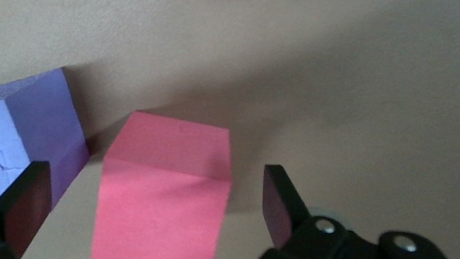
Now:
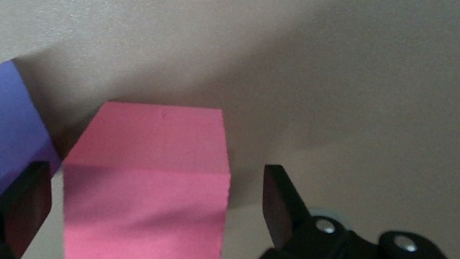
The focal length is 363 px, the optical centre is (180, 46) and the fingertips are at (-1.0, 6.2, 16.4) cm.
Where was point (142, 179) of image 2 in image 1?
[161, 178]
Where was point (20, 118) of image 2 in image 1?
[64, 117]
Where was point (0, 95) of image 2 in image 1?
[52, 97]
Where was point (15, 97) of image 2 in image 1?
[62, 100]
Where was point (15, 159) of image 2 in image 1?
[59, 150]
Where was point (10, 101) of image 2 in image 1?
[59, 102]
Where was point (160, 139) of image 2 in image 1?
[178, 148]
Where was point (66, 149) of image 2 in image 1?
[100, 147]
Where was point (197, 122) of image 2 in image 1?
[208, 137]
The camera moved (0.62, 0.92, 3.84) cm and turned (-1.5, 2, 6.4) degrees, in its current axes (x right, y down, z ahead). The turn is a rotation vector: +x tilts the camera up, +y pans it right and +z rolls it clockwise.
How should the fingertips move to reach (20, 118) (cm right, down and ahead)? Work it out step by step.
Match in image 1: (64, 117)
Lens distortion: small
Corrected for the turn = (64, 117) rotated by (1.5, -2, -6.4) degrees = (59, 121)
Shift in x = 59 - 20 = 39 px
Pixels from centre = 59 - 180 = -121 px
Depth = (focal length · move right - pixels from centre · move ahead) / shift = (363 · 0.62 - (-121) · 3.84) / 39 = (225.06 - (-464.64)) / 39 = 689.7 / 39 = 17.7 cm
Right of the camera = (x - centre x) · depth / focal length = (20 - 180) · 17.7 / 363 = -7.8 cm
Down from the camera = (y - centre y) · depth / focal length = (118 - 46) · 17.7 / 363 = 3.5 cm
From the fingertips = (right, down, depth) - fingertips = (-7.8, 3.5, 17.7) - (-1.0, 6.2, 16.4) = (-6.8, -2.7, 1.3) cm
Between the fingers? no
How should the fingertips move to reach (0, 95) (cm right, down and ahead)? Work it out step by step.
Match in image 1: (52, 97)
Lens distortion: small
Corrected for the turn = (52, 97) rotated by (1.5, -2, -6.4) degrees = (44, 103)
Shift in x = 44 - 0 = 44 px
Pixels from centre = 44 - 180 = -136 px
Depth = (focal length · move right - pixels from centre · move ahead) / shift = (363 · 0.62 - (-136) · 3.84) / 44 = (225.06 - (-522.24)) / 44 = 747.3 / 44 = 17.0 cm
Right of the camera = (x - centre x) · depth / focal length = (0 - 180) · 17.0 / 363 = -8.4 cm
Down from the camera = (y - centre y) · depth / focal length = (95 - 46) · 17.0 / 363 = 2.3 cm
From the fingertips = (right, down, depth) - fingertips = (-8.4, 2.3, 17.0) - (-1.0, 6.2, 16.4) = (-7.4, -3.9, 0.6) cm
Between the fingers? no
